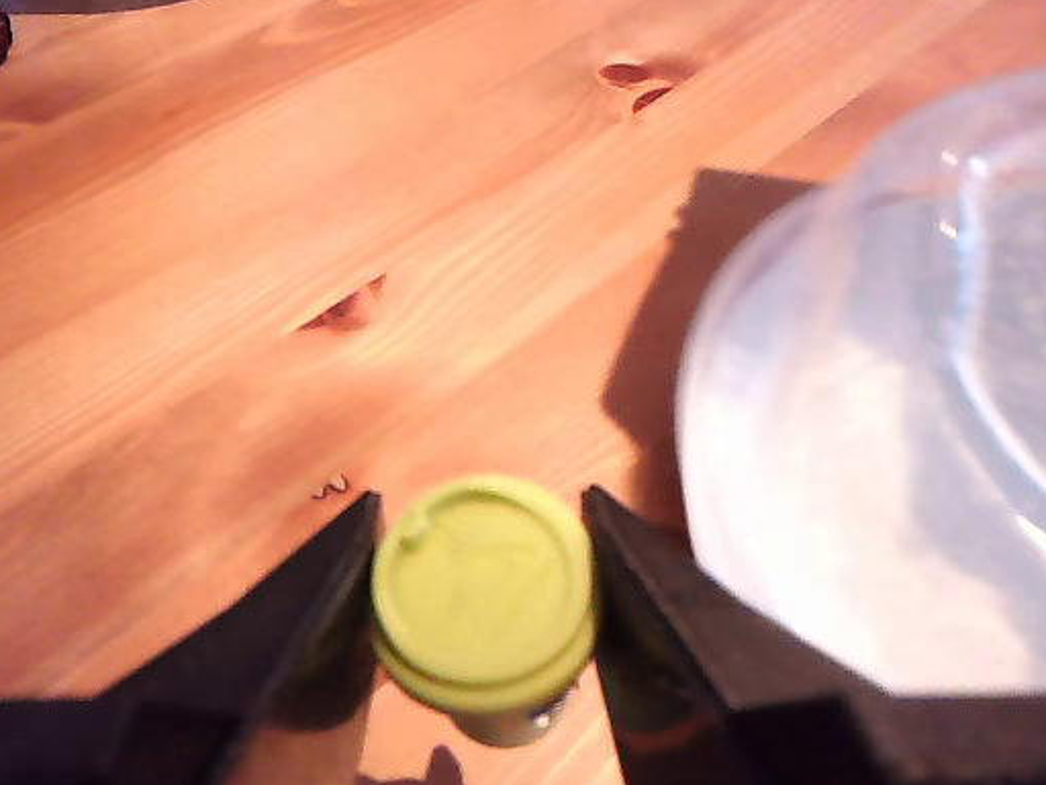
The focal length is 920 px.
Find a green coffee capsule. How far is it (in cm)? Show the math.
Position in the image: (487, 599)
Endpoints: (421, 701), (557, 497)
Apparent size = √((557 − 421)² + (701 − 497)²) = 245 px
Physical size ≈ 2.9 cm
Depth = focal length × physical size ÷ apparent size = 920 × 2.9 ÷ 245 = 10.9 cm
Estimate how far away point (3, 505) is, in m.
0.224
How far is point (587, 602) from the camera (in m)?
0.107
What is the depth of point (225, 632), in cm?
9.1
